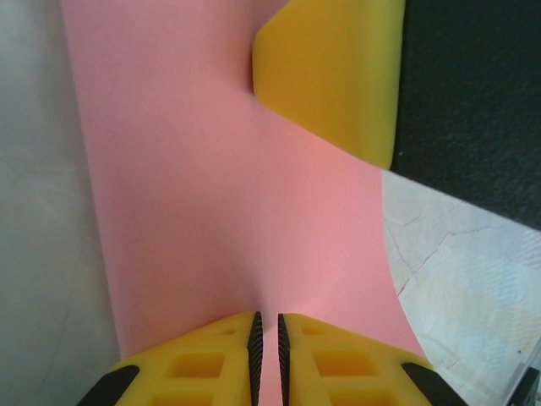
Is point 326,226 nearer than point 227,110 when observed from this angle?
No

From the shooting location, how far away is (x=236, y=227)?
0.084 meters

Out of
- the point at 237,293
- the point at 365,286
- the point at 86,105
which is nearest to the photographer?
the point at 86,105

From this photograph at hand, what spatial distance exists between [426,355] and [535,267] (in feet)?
0.719

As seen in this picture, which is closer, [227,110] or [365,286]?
[227,110]

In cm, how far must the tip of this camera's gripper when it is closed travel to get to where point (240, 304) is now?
1.1

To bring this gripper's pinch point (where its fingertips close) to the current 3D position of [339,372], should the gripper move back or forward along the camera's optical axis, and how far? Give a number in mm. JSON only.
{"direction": "back", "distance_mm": 22}

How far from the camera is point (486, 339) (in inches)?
9.95

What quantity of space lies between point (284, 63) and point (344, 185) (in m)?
0.054

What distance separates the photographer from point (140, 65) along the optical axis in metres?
0.063

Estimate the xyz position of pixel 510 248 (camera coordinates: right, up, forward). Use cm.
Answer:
(18.5, -3.3, 24.8)

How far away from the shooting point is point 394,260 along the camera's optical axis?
139mm

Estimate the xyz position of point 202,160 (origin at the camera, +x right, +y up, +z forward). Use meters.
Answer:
(-0.014, 0.010, 0.074)

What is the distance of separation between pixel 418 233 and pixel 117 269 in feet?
0.419

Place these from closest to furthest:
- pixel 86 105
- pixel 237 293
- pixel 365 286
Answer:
pixel 86 105 < pixel 237 293 < pixel 365 286

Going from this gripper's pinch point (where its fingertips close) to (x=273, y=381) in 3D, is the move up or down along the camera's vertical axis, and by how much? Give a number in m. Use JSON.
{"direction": "down", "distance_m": 0.026}

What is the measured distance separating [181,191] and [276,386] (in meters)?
0.083

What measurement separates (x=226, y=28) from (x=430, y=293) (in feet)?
0.523

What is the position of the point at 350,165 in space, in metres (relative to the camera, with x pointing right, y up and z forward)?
(0.028, 0.013, 0.109)

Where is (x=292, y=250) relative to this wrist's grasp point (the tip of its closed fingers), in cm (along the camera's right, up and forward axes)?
(0.7, 2.1, 0.7)

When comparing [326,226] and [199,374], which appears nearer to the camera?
[199,374]

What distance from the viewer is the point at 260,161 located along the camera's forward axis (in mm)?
84

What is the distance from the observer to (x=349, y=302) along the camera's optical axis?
4.92 inches

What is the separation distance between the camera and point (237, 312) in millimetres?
91

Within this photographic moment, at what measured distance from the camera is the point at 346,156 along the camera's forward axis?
0.349 ft

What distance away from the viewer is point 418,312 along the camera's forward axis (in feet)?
0.537
